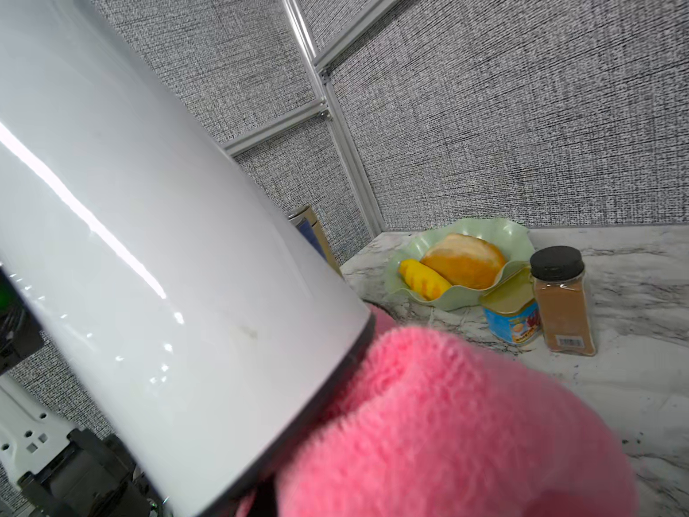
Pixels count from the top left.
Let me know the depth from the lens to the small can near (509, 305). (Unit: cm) Around 36.5 centimeters.
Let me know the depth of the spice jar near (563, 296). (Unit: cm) Around 30.0 centimeters.
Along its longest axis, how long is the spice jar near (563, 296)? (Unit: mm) I make the spice jar near (563, 296) about 113 millimeters.
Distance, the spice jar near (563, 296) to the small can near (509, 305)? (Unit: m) About 0.068 meters apart.
